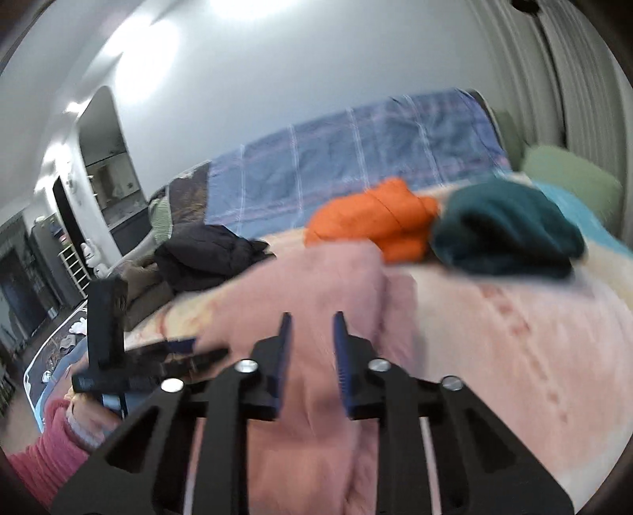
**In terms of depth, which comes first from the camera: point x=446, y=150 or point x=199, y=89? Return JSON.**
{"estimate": "point x=446, y=150"}

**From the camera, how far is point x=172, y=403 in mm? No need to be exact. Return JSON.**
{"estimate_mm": 56}

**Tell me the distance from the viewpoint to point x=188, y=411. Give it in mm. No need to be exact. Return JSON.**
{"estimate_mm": 60}

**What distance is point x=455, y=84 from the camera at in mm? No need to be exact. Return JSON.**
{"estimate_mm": 889}

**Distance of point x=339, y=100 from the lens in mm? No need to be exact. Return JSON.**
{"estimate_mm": 1080}

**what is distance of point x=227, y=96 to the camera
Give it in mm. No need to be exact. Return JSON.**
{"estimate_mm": 1179}

